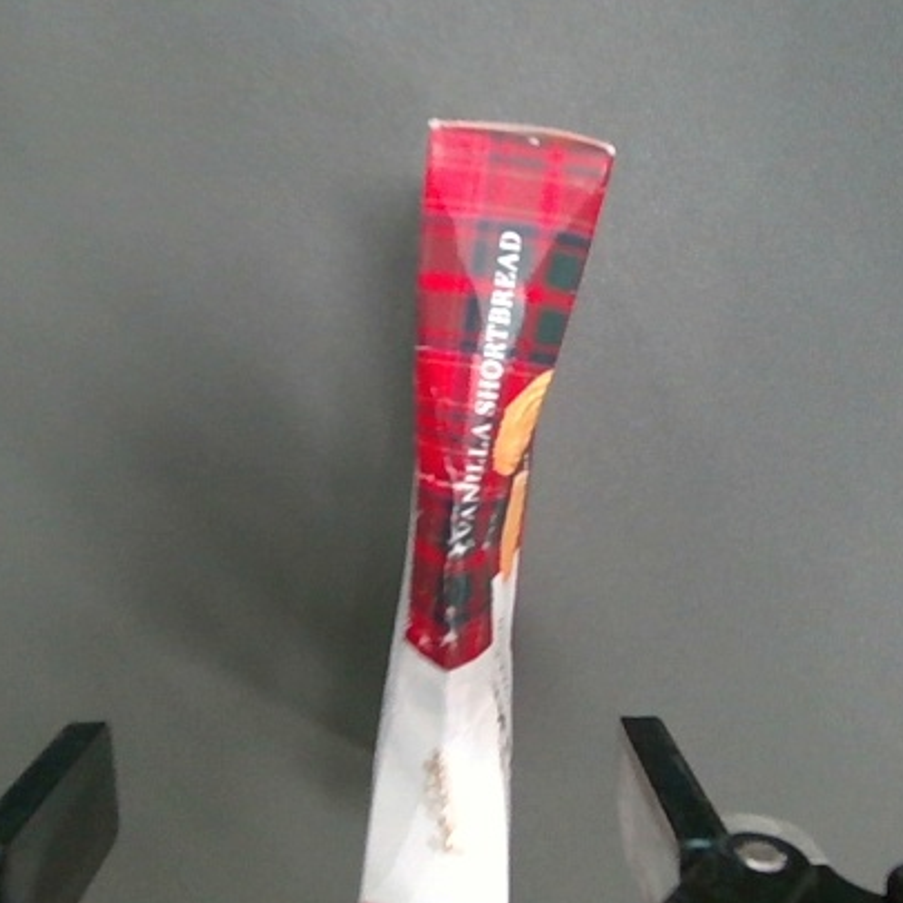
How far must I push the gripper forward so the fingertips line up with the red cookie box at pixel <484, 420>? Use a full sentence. Projected onto the approach axis, the distance from the fingertips to the red cookie box at pixel <484, 420> comes to 4.1 cm.
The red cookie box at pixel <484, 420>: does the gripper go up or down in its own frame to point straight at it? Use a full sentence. For pointing at the red cookie box at pixel <484, 420>, the required vertical shift in the tool frame is up.
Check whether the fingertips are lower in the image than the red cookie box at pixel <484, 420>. Yes.
